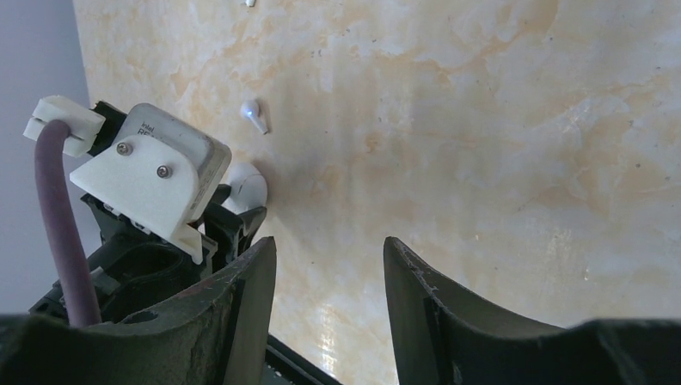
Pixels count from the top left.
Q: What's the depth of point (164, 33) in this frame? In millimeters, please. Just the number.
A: 397
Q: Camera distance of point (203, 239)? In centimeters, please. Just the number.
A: 20.4
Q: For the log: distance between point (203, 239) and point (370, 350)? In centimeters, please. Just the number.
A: 15.8
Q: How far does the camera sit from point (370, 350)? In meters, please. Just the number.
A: 0.283
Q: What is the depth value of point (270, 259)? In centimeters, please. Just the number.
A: 13.5
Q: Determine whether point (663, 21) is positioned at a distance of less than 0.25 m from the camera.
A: Yes.
